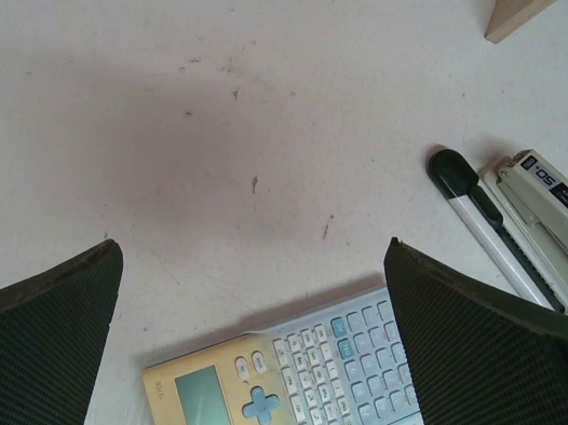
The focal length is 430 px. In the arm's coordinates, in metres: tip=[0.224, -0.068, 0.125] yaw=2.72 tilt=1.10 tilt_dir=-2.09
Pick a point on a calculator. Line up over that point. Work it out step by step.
Calculator: at (303, 387)
Spot straight below the gripper: (216, 267)
Gap right in the picture: about 0.051 m
Gap up in the picture: about -0.069 m
Picture right, in the arm's axes = (cos(yaw), sin(yaw)) = (cos(2.72), sin(2.72)) = (-0.912, 0.409)
Picture up, in the arm's axes = (-sin(yaw), cos(yaw)) = (-0.409, -0.912)
Move = gap right * picture right + gap up * picture up = 0.051 * (-0.912, 0.409) + (-0.069) * (-0.409, -0.912) = (-0.018, 0.084) m
Target = tip + move = (0.224, -0.068) + (-0.018, 0.084) = (0.206, 0.016) m
Length of the move = sqrt((-0.018)^2 + 0.084^2) = 0.086 m
Already lined up (within 0.02 m)? 0.086 >= 0.02, so no
